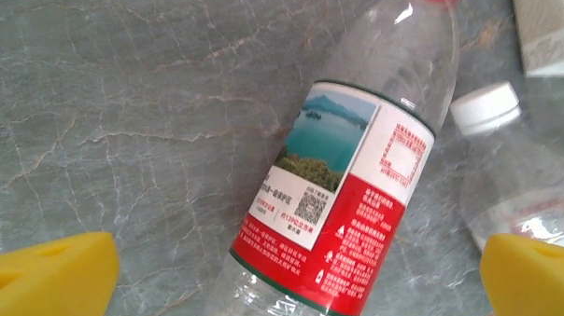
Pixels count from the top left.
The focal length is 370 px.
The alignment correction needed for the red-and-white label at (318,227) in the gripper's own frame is 0.8 cm right and 3.3 cm down.
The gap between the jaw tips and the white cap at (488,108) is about 14.0 cm.
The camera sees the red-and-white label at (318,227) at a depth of 14.7 cm.
